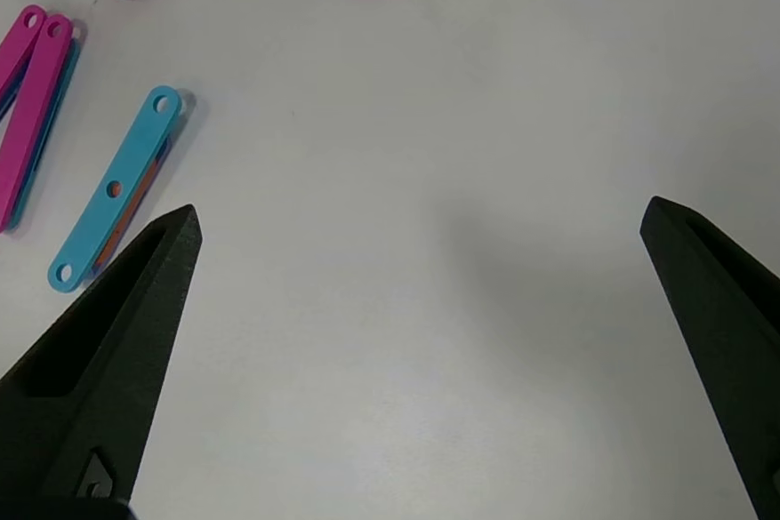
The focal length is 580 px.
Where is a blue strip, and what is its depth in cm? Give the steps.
Position in the image: (148, 133)
Opposite edges: (60, 291), (175, 90)
Size in the image = √((175 - 60)² + (291 - 90)²) = 232 px
True size ≈ 11.7 cm
Distance from the camera = focal length · true size / size in the image = 580 · 11.7 / 232 = 29.2 cm
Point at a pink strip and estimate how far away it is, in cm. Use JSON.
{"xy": [46, 65], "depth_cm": 31.9}
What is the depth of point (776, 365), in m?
0.08
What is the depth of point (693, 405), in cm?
21.9
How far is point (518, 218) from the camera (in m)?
0.25
